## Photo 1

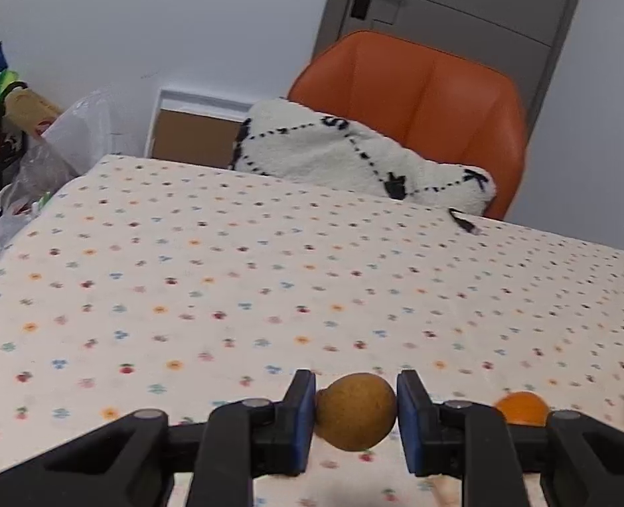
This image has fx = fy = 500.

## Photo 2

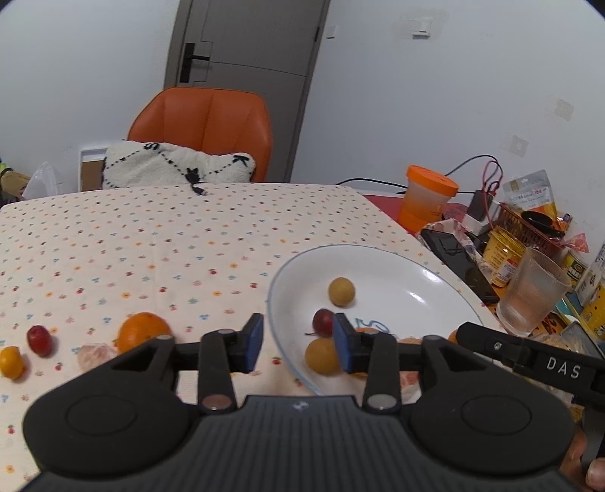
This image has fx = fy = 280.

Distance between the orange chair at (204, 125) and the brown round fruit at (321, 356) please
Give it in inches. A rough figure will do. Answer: 34 in.
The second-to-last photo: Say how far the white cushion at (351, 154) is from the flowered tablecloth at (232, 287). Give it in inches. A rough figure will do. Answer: 23 in.
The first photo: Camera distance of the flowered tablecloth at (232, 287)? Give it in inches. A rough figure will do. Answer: 13 in.
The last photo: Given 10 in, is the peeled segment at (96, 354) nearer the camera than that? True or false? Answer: True.
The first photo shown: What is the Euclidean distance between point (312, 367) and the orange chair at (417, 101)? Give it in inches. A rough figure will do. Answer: 32 in.
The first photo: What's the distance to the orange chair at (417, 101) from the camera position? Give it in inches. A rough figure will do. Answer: 38 in.
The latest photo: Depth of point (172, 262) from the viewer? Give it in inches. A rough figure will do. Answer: 11 in.
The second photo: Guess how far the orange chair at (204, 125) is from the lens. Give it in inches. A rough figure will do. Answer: 32 in.
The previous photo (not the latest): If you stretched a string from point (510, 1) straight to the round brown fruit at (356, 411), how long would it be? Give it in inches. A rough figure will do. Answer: 72 in.
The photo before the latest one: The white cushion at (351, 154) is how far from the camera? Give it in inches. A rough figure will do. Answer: 34 in.
